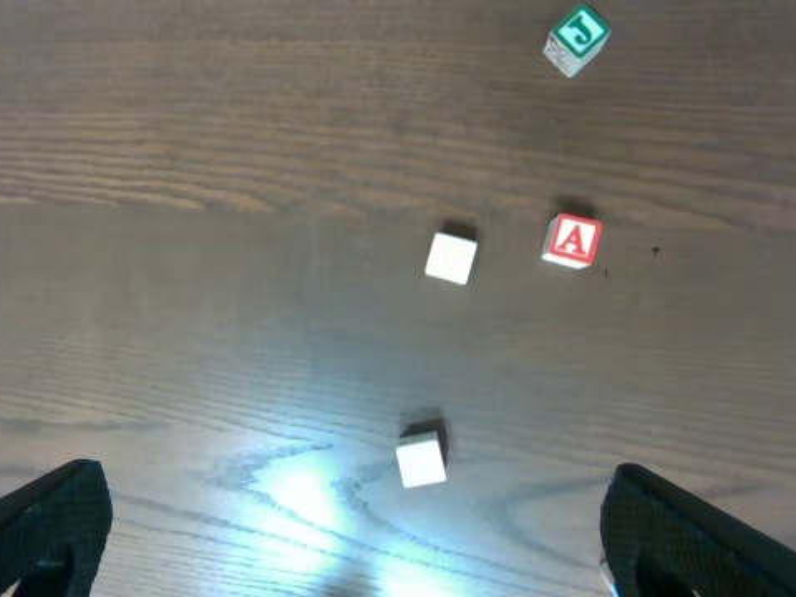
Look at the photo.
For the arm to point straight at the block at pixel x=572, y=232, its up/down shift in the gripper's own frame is 5.0 cm down.
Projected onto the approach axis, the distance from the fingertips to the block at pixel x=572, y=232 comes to 28.2 cm.
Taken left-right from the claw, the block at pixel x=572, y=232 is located 15.3 cm to the right.
